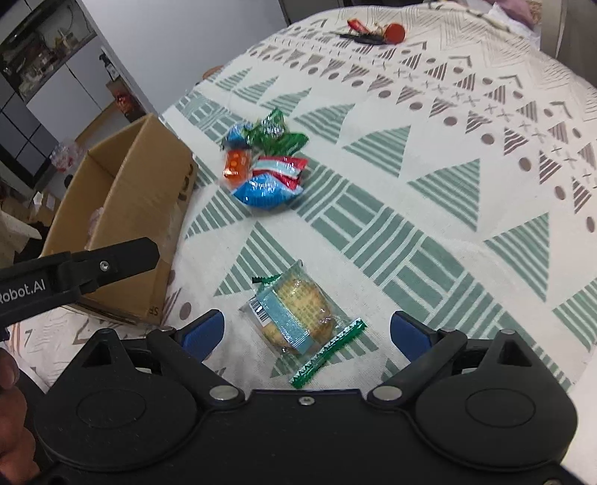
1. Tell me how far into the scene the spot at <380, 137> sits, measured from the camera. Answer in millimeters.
262 millimeters.
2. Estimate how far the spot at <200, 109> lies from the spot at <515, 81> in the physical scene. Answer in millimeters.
497 millimeters.
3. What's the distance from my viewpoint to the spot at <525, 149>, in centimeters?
20.5 centimeters.
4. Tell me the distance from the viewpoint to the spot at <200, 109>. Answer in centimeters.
40.8 centimeters.
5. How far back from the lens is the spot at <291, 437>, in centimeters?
4.4 centimeters.
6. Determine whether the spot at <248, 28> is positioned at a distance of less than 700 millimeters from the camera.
No.
